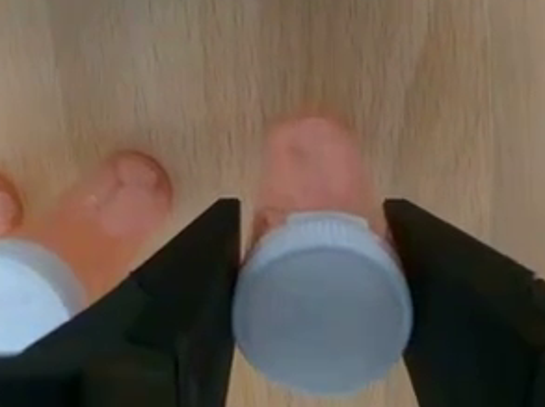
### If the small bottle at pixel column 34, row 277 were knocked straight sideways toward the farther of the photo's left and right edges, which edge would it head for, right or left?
Right

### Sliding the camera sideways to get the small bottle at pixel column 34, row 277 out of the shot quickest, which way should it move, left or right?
Right

